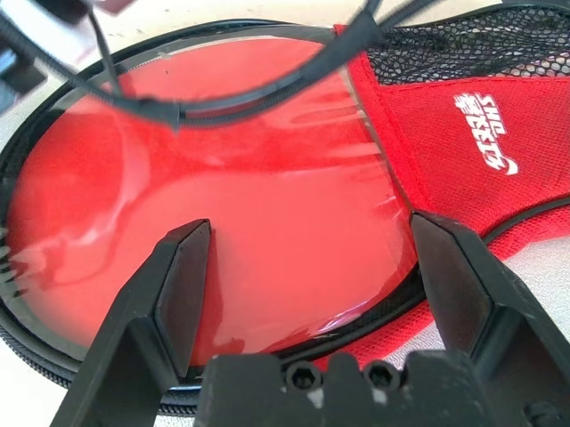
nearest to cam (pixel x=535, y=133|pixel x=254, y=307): pixel x=254, y=307
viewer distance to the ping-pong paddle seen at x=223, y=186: 142mm
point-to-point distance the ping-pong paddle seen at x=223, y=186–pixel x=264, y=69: 68mm
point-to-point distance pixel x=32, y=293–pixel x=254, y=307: 79mm
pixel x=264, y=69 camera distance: 171mm
